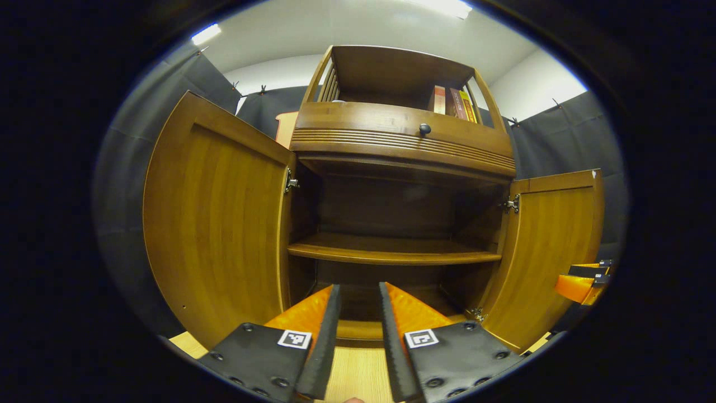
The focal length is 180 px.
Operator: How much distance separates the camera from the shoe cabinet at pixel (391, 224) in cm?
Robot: 71.2 cm
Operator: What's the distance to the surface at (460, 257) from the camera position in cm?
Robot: 38.4 cm
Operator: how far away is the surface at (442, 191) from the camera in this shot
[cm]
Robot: 71.1 cm
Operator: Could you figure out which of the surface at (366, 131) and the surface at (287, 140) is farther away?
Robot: the surface at (287, 140)
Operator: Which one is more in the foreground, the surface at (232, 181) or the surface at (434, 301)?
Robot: the surface at (232, 181)
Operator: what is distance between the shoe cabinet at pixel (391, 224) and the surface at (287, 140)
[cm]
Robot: 76.6 cm
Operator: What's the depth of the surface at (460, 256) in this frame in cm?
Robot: 39.5 cm
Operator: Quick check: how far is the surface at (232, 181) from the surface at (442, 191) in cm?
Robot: 74.6 cm
